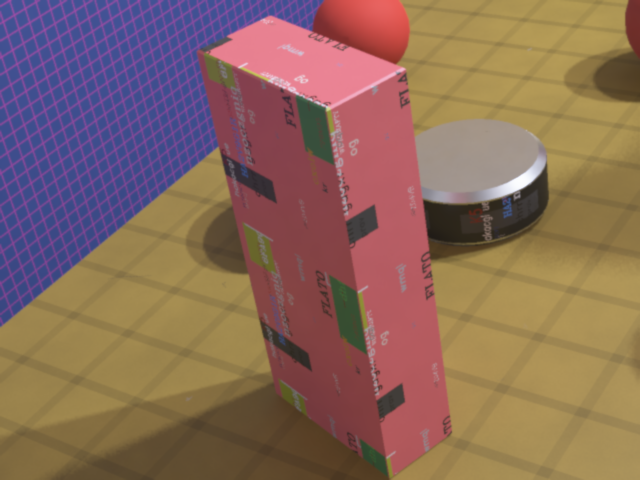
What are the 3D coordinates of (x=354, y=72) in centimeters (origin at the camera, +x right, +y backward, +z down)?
(1.3, -44.2, -6.1)

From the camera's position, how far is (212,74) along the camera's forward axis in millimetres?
478

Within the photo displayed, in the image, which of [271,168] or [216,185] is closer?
[271,168]

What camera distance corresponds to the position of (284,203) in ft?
1.579

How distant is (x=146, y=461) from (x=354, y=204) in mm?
184

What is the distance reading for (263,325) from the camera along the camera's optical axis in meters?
0.556

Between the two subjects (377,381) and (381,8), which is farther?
(381,8)

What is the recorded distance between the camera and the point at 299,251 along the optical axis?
1.610 feet

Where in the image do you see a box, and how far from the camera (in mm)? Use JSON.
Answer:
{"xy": [333, 234], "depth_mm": 461}

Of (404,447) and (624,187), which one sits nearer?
(404,447)

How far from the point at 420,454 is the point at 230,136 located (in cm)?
16.4

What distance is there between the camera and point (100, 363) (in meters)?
0.623

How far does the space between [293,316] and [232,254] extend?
0.167 meters

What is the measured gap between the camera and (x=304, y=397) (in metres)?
0.557

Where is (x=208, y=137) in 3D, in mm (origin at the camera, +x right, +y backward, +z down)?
(-96, -1048, -89)

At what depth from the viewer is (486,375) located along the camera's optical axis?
57.0 cm

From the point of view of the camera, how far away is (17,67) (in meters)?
0.852

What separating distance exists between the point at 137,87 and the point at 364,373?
0.522m
